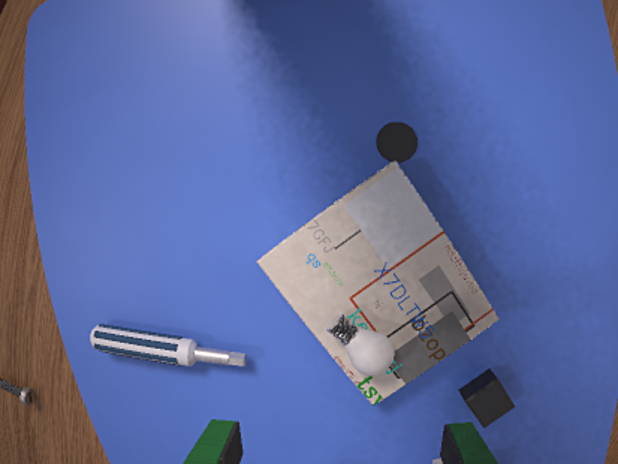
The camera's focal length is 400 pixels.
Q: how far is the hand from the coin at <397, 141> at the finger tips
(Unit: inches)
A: approx 6.2 in
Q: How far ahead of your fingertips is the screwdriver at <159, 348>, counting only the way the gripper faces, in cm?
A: Roughly 9.4 cm.
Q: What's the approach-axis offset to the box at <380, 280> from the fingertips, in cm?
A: Still 9.0 cm.
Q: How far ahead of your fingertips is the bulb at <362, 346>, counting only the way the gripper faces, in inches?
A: Looks like 2.8 in.
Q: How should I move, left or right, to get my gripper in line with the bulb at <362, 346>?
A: It's right for the bulb at <362, 346>.
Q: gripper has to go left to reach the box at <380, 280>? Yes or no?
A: No
